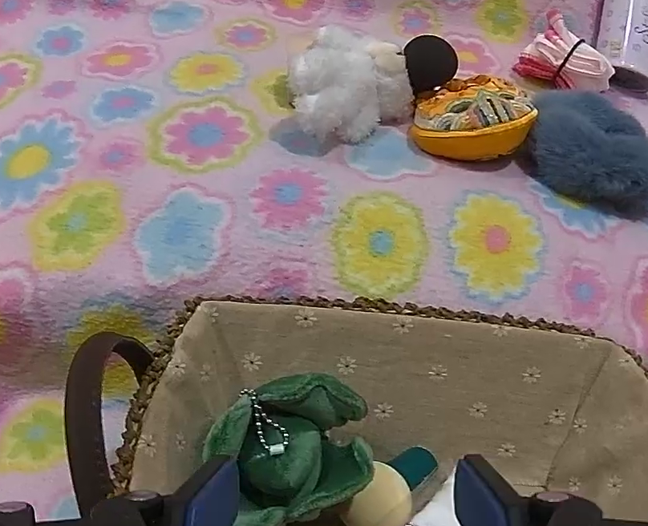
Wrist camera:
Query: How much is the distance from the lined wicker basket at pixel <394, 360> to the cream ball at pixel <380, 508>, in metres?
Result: about 0.073 metres
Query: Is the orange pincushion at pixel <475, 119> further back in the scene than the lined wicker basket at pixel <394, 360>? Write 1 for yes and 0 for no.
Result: 1
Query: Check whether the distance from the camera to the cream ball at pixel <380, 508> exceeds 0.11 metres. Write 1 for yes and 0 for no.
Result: 1
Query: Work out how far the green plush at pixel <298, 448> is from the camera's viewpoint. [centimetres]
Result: about 22.9 centimetres
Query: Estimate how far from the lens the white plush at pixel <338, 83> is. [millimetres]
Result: about 345 millimetres
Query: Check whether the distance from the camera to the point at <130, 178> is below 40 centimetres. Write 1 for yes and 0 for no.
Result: 1
